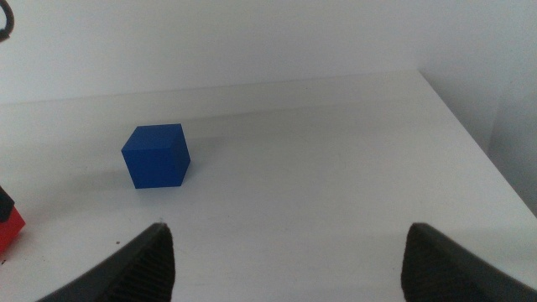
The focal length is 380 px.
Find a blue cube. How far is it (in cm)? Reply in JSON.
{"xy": [155, 151], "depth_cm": 39.1}
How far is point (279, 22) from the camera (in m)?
0.60
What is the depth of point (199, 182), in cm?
42.0
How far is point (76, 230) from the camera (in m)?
0.37
